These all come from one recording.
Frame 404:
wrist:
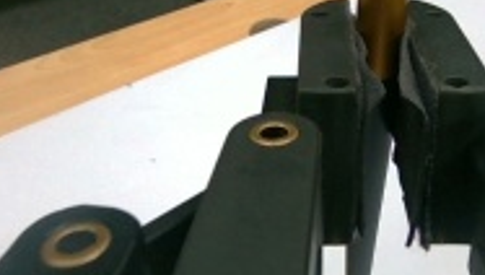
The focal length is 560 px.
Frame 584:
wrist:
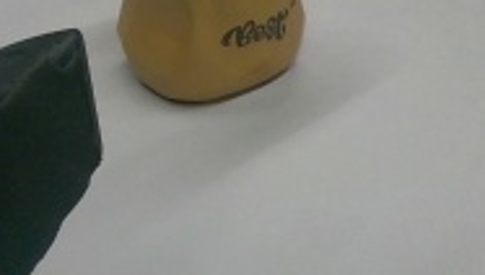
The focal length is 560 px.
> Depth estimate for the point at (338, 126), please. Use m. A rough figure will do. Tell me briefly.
Maybe 0.24 m.
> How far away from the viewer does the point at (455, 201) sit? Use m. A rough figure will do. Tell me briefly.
Roughly 0.21 m from the viewpoint.
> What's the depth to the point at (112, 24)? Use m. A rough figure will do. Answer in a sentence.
The point at (112, 24) sits about 0.31 m away.
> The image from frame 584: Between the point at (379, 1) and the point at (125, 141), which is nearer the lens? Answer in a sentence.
That's the point at (125, 141).
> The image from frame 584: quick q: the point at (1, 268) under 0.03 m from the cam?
Nope
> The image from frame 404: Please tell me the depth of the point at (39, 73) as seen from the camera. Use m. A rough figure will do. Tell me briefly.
Close to 0.47 m.
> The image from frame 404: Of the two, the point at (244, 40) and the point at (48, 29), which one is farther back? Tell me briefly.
The point at (48, 29).
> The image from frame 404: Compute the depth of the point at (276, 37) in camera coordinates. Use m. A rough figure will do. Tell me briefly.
Roughly 0.47 m.
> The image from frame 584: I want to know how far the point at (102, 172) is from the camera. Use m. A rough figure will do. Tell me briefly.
Around 0.22 m.
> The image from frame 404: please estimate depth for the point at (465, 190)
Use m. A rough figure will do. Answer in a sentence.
I'd estimate 0.09 m.
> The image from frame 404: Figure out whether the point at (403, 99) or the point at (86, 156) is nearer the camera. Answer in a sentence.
The point at (403, 99) is the nearer one.
